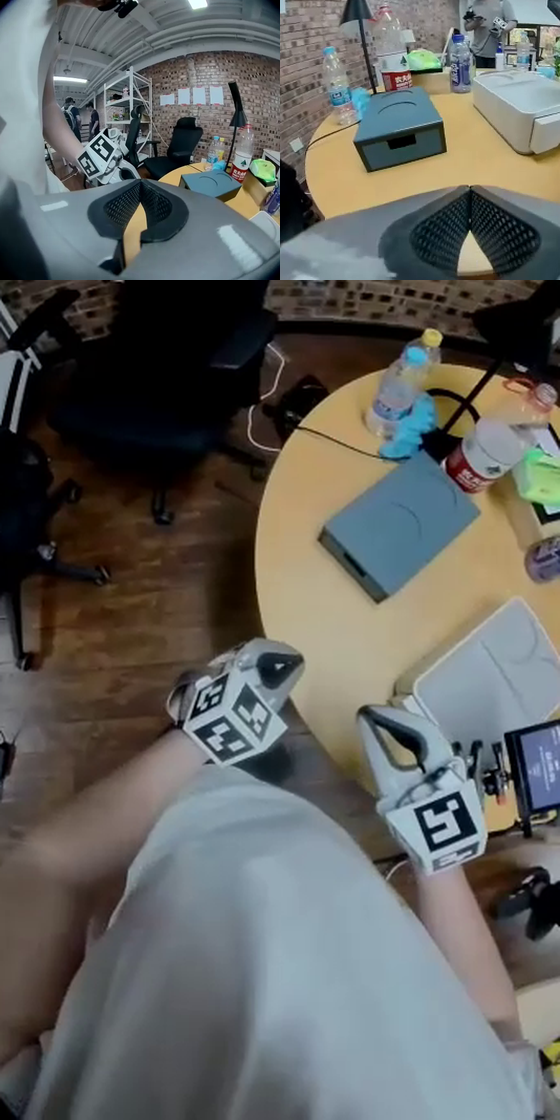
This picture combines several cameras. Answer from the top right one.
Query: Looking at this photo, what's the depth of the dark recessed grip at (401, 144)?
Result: 10.7 inches.
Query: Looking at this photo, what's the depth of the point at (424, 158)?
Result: 11.4 inches.
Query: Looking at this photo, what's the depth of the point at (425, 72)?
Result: 20.6 inches.
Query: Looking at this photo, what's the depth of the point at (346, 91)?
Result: 16.7 inches.
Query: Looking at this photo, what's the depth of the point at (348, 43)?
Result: 51.7 inches.
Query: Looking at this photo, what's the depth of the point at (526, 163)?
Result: 8.6 inches.
